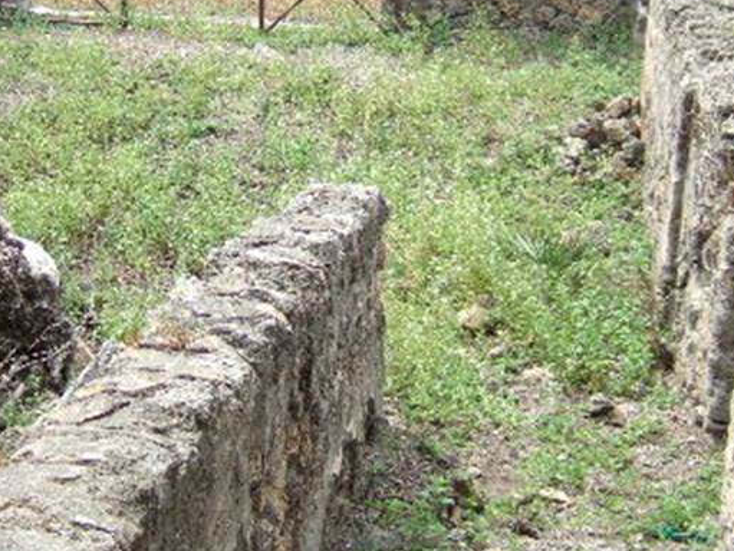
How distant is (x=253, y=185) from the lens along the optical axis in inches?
352

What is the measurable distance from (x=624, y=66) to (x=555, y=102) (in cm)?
133

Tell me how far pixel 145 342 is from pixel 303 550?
1049 millimetres

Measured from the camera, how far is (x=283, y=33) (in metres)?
12.2

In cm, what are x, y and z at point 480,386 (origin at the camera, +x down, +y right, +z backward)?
(46, 46, -677)

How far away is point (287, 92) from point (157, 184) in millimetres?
2116

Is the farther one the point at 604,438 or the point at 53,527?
the point at 604,438

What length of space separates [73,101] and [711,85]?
13.9 ft

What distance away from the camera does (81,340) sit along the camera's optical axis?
6.64 meters

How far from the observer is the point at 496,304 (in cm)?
750

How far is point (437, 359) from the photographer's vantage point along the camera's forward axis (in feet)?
22.5

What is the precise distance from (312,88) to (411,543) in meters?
5.39

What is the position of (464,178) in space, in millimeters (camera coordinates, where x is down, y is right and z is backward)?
(-542, 543, -9128)

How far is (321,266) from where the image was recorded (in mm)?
5177

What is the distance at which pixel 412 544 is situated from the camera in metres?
5.61

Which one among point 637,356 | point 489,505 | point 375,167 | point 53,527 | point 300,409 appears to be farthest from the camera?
point 375,167

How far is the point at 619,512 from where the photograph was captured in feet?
19.2

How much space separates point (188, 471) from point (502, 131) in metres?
6.44

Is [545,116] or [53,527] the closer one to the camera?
[53,527]

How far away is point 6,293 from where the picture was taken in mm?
6616

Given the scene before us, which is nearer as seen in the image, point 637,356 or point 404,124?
point 637,356

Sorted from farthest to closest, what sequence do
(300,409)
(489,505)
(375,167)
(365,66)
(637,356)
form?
1. (365,66)
2. (375,167)
3. (637,356)
4. (489,505)
5. (300,409)

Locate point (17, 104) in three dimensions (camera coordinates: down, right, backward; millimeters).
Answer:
(-1069, -2175, -9995)
